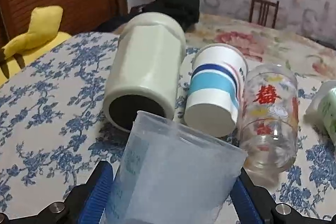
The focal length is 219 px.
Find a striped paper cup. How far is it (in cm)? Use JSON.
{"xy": [216, 93], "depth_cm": 19.5}
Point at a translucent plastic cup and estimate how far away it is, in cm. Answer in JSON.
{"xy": [168, 199], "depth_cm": 8.8}
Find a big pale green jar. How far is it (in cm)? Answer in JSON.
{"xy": [145, 69], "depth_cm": 19.5}
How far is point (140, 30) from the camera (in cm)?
23.7
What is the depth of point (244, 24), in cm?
122.5
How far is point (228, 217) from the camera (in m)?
0.160
